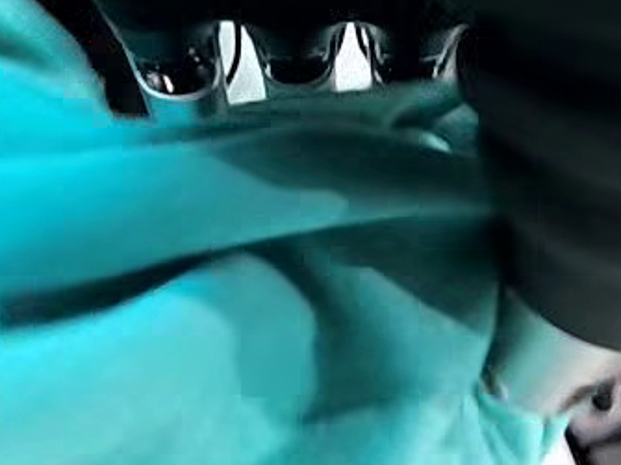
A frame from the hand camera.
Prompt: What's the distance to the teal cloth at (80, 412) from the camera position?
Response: Approx. 8.3 centimetres.

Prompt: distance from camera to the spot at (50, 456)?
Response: Approx. 8.2 centimetres.

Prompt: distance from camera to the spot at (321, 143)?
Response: Approx. 9.5 centimetres.

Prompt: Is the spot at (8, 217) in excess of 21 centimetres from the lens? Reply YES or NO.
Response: NO.

